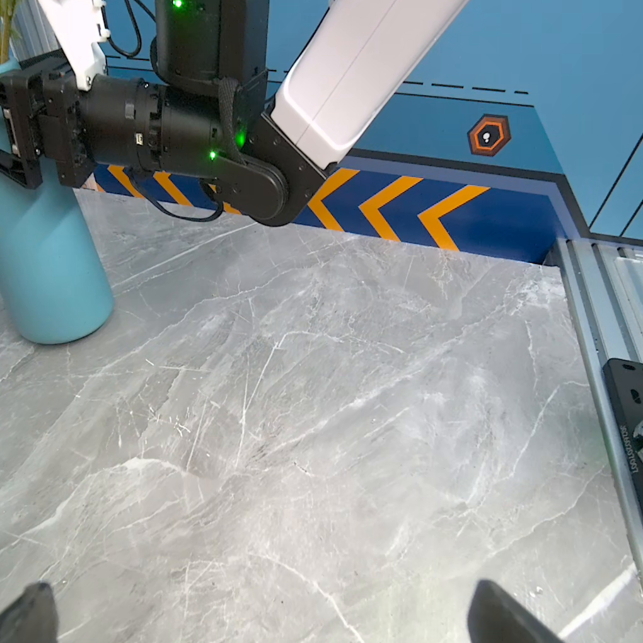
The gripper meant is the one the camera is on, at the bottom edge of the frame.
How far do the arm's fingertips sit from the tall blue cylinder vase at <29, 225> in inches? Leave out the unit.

13.7

